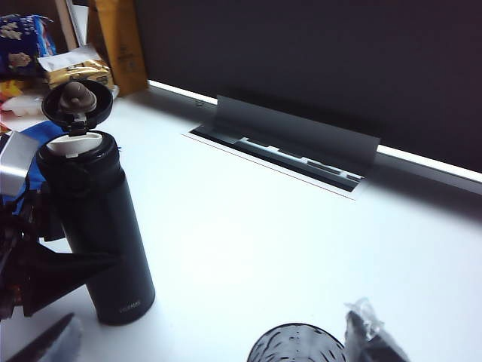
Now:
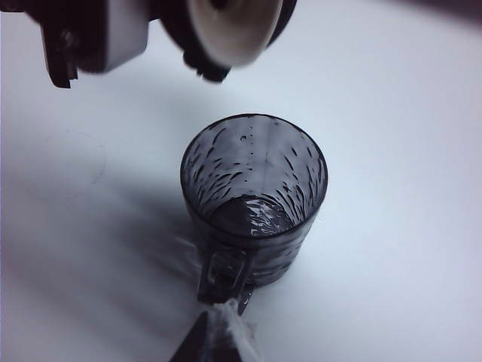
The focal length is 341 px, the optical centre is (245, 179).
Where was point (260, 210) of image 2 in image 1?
out of view
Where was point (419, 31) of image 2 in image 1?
[433, 232]
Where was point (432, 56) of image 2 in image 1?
[448, 255]
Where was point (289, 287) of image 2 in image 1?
out of view
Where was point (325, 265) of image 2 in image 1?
out of view
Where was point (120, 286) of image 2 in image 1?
out of view
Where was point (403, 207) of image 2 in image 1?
out of view
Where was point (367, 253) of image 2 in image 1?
out of view
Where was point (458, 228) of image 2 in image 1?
out of view
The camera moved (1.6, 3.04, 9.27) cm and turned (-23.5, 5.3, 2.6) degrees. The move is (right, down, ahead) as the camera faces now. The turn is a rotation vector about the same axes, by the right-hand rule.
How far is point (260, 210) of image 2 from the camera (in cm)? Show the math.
Match in image 1: out of view, so can't triangulate
Depth ~ 26.3 cm
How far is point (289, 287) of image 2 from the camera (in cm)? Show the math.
Match in image 1: out of view, so can't triangulate
Depth ~ 24.2 cm
